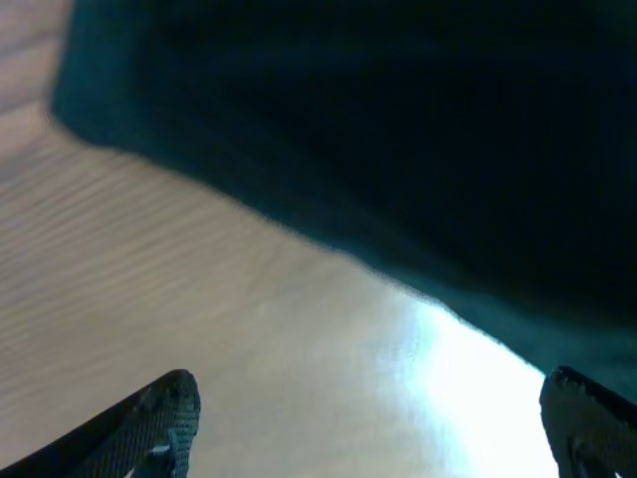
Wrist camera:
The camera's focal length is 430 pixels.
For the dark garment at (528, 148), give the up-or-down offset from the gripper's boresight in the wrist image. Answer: 41 millimetres up
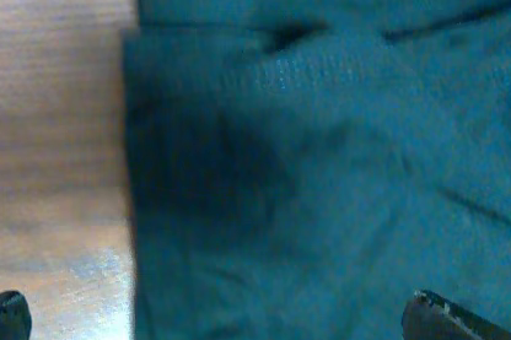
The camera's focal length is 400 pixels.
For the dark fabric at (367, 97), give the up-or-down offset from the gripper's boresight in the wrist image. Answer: 13 millimetres up
